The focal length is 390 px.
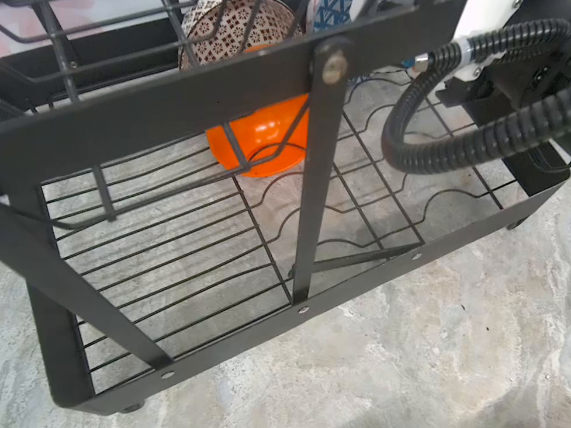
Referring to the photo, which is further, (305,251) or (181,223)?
(181,223)

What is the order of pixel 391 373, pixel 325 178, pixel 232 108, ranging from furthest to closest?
pixel 391 373 → pixel 325 178 → pixel 232 108

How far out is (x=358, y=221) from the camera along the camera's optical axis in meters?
0.368

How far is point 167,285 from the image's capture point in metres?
0.338

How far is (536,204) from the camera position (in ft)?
1.063

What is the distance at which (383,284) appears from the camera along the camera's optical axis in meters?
0.340

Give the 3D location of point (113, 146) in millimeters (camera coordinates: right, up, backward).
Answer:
(-43, 15, -107)

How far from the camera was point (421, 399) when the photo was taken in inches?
11.56

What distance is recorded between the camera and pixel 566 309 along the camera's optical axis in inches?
12.93

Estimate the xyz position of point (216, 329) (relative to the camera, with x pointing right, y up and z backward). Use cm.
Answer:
(-5.4, -8.9, -32.0)

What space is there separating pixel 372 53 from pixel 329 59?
17 mm

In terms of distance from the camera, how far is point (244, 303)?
12.99 inches

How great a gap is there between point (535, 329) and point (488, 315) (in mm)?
43

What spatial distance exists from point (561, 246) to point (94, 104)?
413 millimetres

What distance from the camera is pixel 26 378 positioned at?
12.01 inches

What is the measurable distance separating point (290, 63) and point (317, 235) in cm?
9.8

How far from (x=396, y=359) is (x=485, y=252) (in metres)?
0.135

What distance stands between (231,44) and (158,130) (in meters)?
0.245

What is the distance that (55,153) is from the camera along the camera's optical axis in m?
0.102

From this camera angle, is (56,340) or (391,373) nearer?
(56,340)

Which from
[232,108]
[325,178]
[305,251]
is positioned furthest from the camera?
[305,251]

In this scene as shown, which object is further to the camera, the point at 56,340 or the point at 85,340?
the point at 85,340

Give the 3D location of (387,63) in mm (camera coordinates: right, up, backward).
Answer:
(32, 43, -125)
